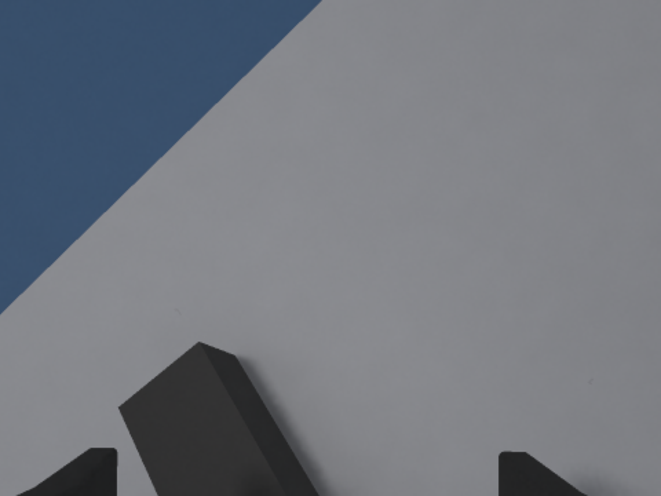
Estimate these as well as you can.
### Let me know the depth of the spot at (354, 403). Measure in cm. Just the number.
17.9

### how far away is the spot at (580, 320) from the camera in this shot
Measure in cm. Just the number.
16.7

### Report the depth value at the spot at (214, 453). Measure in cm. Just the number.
16.2

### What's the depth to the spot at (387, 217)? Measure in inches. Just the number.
7.7

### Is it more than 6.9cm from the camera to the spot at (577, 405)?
yes

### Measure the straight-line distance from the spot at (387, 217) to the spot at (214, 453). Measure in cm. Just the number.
9.2

